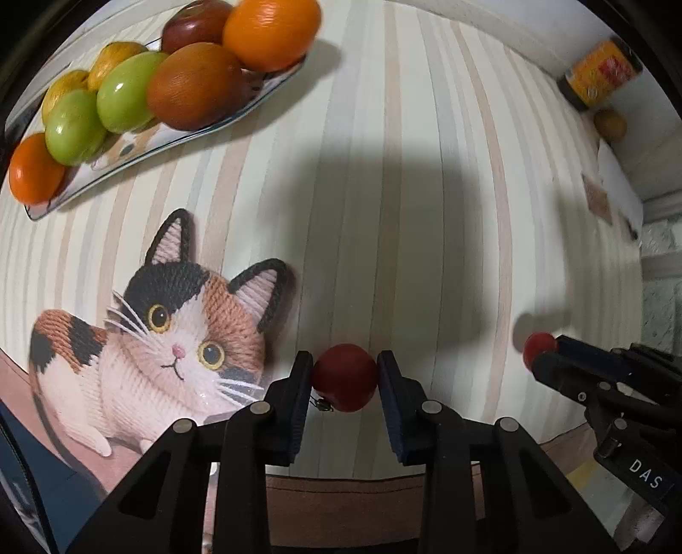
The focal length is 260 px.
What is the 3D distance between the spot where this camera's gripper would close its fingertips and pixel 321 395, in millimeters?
23

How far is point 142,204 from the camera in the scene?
12.4cm

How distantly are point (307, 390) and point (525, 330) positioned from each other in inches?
6.06

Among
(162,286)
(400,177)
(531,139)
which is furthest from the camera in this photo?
(531,139)

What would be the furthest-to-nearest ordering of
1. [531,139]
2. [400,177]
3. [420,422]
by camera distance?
[531,139] > [400,177] > [420,422]

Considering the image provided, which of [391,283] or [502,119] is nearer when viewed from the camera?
[391,283]

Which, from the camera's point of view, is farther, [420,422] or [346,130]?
[346,130]

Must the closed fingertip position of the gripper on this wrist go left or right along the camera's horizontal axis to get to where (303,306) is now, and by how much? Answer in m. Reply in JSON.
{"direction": "left", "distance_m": 0.020}

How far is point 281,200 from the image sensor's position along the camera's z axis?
13.5cm

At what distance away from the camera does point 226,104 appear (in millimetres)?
99

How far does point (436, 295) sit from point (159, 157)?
199mm

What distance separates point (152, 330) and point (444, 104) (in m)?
0.257

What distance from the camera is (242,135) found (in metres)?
0.134

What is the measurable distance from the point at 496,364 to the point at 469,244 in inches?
3.18

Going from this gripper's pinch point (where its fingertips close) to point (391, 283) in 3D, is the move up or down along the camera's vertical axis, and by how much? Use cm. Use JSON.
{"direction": "up", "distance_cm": 3.8}

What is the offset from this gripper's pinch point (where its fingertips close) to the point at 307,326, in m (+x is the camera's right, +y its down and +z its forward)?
(-0.018, -0.016, 0.003)

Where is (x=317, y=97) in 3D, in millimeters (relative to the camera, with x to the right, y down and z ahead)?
(-17, -130, 142)

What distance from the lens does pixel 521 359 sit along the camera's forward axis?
150 mm

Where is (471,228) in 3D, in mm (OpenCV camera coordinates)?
(82, -39, 150)

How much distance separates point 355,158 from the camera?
142 millimetres

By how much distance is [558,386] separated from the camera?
0.308 ft

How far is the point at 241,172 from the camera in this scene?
0.133 m

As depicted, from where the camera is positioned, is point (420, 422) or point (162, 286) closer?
point (420, 422)

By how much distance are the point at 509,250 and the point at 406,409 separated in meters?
0.138

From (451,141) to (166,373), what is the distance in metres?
0.238

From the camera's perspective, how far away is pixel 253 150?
0.442ft

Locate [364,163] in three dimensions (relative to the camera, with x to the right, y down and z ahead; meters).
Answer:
(0.013, -0.076, 0.143)
